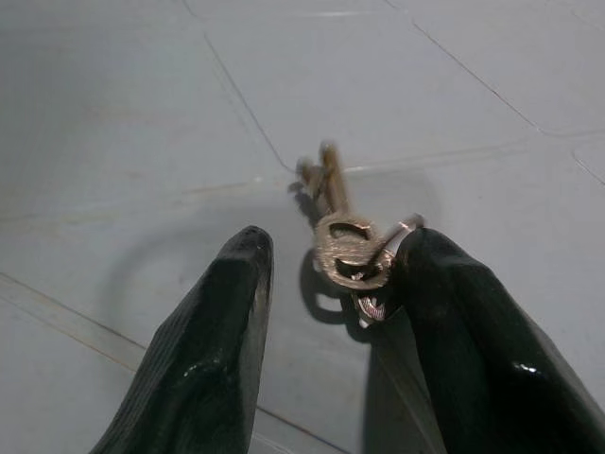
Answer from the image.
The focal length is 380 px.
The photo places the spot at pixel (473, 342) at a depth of 6 cm.
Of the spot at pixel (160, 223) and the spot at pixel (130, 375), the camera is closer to the spot at pixel (130, 375).
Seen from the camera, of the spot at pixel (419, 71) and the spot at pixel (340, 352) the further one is the spot at pixel (419, 71).
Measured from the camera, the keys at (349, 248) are 11 cm away.
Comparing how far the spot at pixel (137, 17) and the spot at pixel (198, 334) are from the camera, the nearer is the spot at pixel (198, 334).
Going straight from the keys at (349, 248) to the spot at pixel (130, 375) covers 6 cm.
